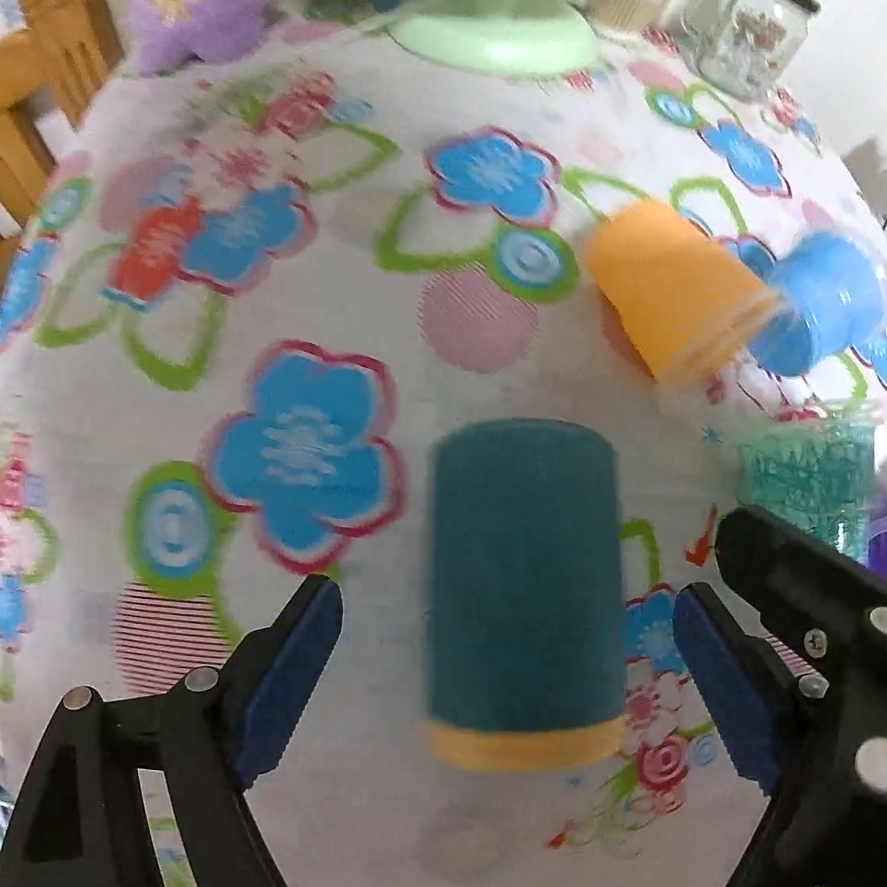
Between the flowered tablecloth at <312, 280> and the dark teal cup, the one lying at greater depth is the flowered tablecloth.
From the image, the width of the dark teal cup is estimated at 6 cm.
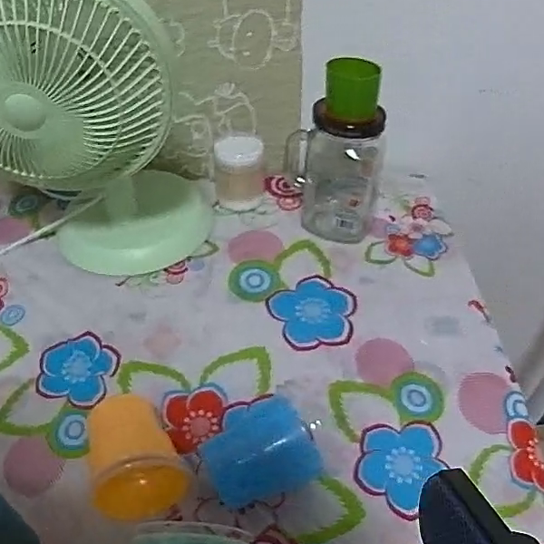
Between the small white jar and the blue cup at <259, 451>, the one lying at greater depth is the small white jar.
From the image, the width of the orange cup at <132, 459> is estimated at 6 cm.
